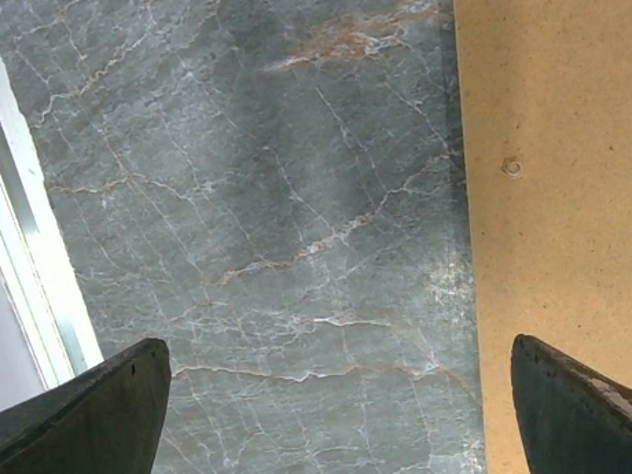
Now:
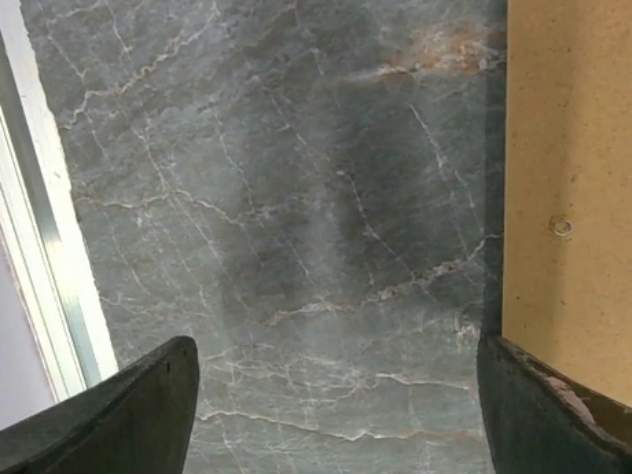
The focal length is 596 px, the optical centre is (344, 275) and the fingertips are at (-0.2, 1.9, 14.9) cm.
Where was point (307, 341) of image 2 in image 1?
[253, 296]
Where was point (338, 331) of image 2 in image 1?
[278, 285]
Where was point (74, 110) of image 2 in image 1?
[42, 112]
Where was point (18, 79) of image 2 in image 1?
out of view
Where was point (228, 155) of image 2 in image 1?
[173, 141]
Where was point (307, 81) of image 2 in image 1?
[231, 74]
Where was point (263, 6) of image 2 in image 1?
[190, 14]
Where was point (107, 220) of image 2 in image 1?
[77, 205]
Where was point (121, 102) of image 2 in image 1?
[81, 102]
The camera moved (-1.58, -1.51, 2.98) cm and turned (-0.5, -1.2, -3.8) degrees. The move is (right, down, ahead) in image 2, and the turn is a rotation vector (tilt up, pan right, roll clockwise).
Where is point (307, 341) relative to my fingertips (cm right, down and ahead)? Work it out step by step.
Match in image 1: (253, 296)
Lens distortion: small
With the camera's turn undone = (253, 296) rotated by (0.5, 1.2, 3.8) degrees = (265, 285)
Shift in y = 285 - 341 = -56 px
Pixels from centre = 285 - 275 = 10 px
Depth = (focal length · move down - pixels from centre · move ahead) / shift = (596 · (-1.51) - 10 · 2.98) / (-56) = (-899.96 - 29.8) / (-56) = -929.76 / (-56) = 16.6 cm
Right of the camera = (x - centre x) · depth / focal length = (307 - 344) · 16.6 / 596 = -1.0 cm
Down from the camera = (y - centre y) · depth / focal length = (341 - 275) · 16.6 / 596 = 1.8 cm
Offset = (right, down, depth) - fingertips = (-1.0, 1.8, 16.6) - (-0.2, 1.9, 14.9) = (-0.8, -0.1, 1.7) cm
Between the fingers? maybe
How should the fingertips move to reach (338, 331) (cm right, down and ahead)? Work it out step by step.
Match in image 1: (278, 285)
Lens distortion: small
With the camera's turn undone = (278, 285) rotated by (0.5, 1.2, 3.8) degrees = (290, 276)
Shift in y = 276 - 331 = -55 px
Pixels from centre = 276 - 275 = 1 px
Depth = (focal length · move down - pixels from centre · move ahead) / shift = (596 · (-1.51) - 1 · 2.98) / (-55) = (-899.96 - 2.98) / (-55) = -902.94 / (-55) = 16.4 cm
Right of the camera = (x - centre x) · depth / focal length = (338 - 344) · 16.4 / 596 = -0.2 cm
Down from the camera = (y - centre y) · depth / focal length = (331 - 275) · 16.4 / 596 = 1.5 cm
Offset = (right, down, depth) - fingertips = (-0.2, 1.5, 16.4) - (-0.2, 1.9, 14.9) = (0.0, -0.4, 1.5) cm
Between the fingers? maybe
